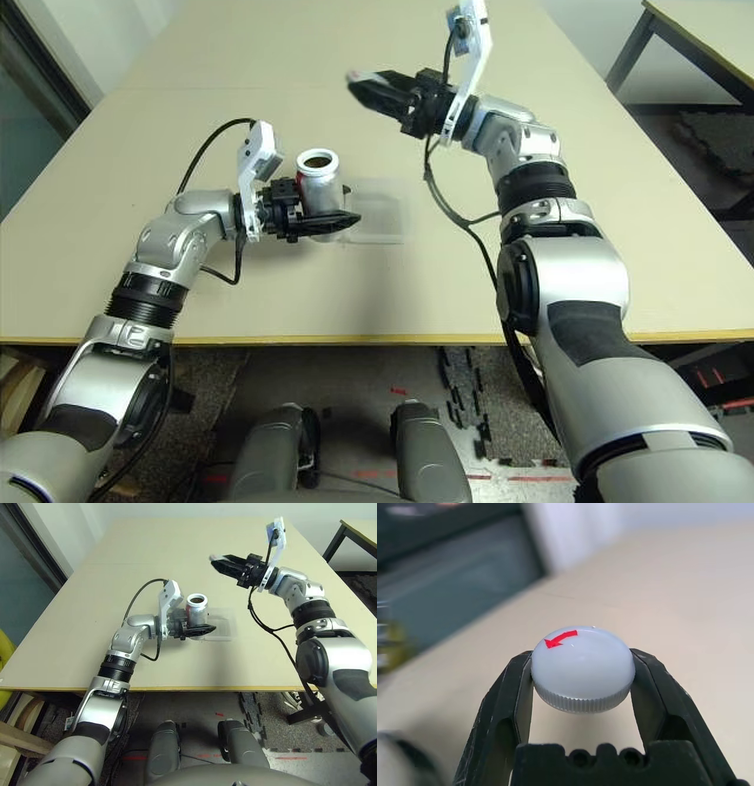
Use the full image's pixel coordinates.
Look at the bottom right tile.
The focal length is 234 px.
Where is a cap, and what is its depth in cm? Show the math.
Location: (582, 669)
Endpoints: (531, 669), (635, 669)
Size in pixels = 635 - 531 = 104 px
Physical size ≈ 4.9 cm
Depth = focal length · physical size / size in pixels = 234 · 4.9 / 104 = 11.0 cm
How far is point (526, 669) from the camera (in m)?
0.107
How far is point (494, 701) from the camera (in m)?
0.086
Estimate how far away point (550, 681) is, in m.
0.104
